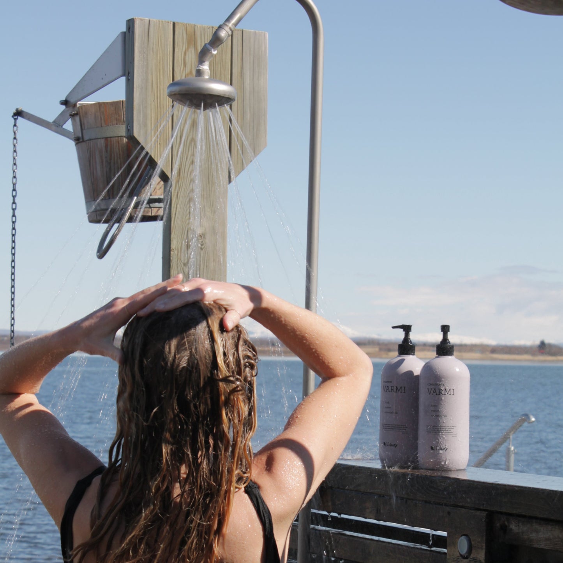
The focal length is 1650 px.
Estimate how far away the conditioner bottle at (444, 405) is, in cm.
292.6
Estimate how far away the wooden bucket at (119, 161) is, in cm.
340.4
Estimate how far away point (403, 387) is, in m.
2.981
